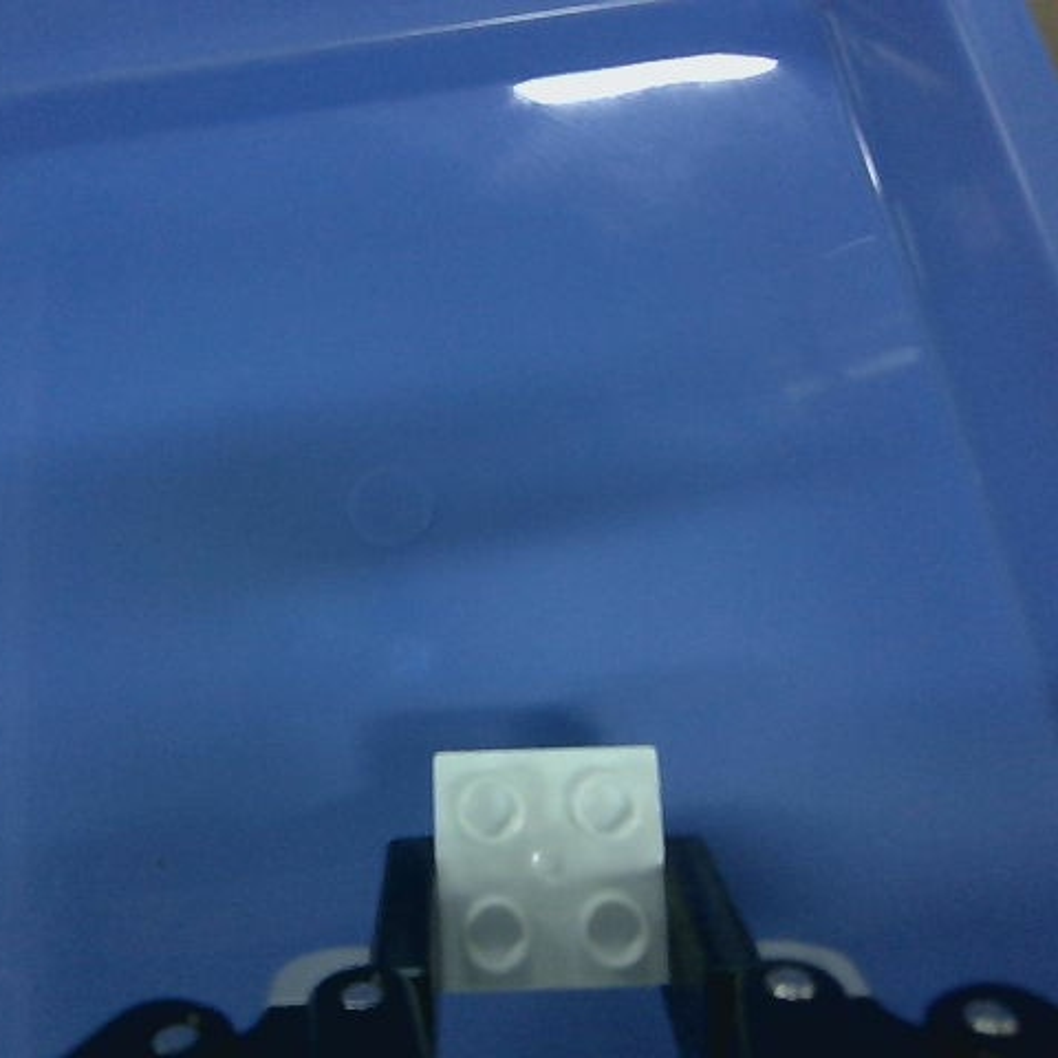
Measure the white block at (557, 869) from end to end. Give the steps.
True span: about 3.1 cm
Opposite edges: (436, 873), (663, 866)
Span in the image = sqrt((663 - 436)^2 + (873 - 866)^2) = 227 px
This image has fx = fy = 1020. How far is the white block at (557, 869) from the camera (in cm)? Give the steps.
Depth = focal length * true span / span in the image = 1020 * 3.1 / 227 = 13.9 cm
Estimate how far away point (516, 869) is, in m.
0.14
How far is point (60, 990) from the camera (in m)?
0.17
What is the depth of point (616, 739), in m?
0.17
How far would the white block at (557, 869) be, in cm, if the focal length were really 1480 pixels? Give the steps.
Depth = focal length * true span / span in the image = 1480 * 3.1 / 227 = 20.2 cm
